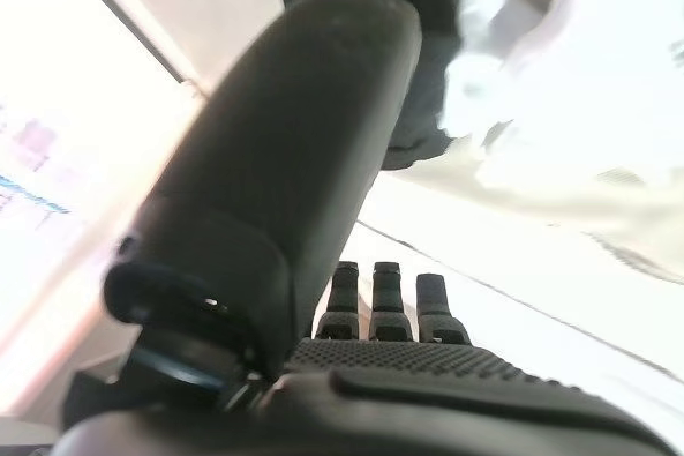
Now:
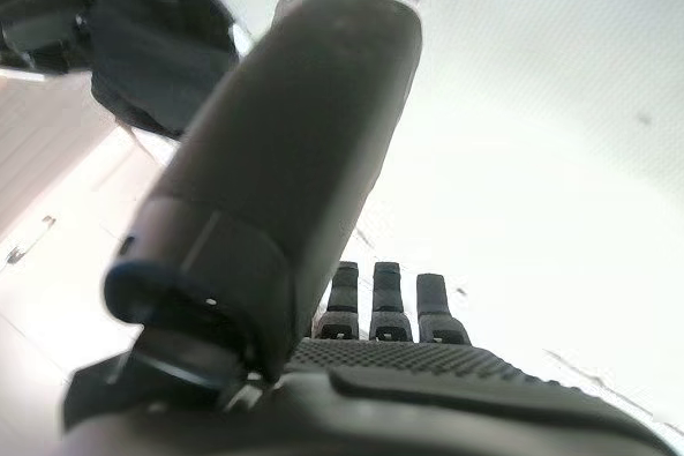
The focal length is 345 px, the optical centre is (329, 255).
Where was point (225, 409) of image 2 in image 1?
on the gripper
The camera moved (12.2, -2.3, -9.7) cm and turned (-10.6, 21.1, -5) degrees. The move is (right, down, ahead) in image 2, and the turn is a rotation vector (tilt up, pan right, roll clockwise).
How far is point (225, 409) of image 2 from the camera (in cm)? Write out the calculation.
Match in image 1: it moves with the camera, so can't triangulate
Depth ≈ 5.5 cm
